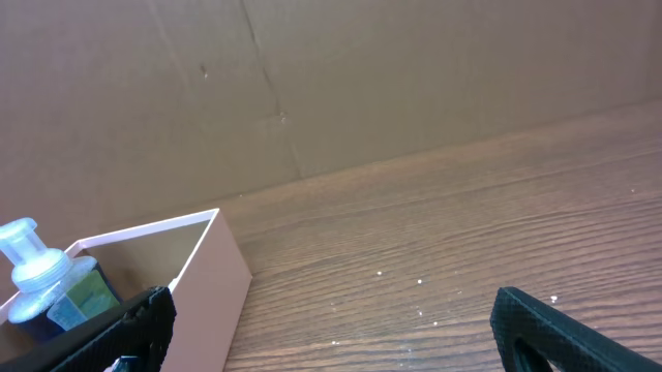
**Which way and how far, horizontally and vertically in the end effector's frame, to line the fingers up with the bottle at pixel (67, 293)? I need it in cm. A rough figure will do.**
Move 24 cm left and 15 cm down.

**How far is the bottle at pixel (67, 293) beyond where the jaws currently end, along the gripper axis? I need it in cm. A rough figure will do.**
Estimated 17 cm.

